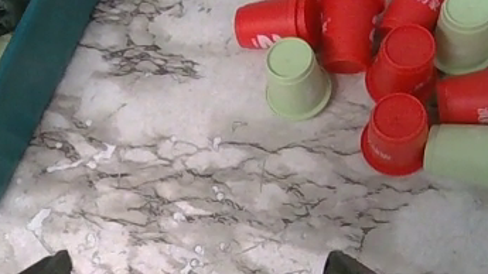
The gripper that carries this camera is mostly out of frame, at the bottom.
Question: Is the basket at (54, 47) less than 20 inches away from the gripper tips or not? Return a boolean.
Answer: true

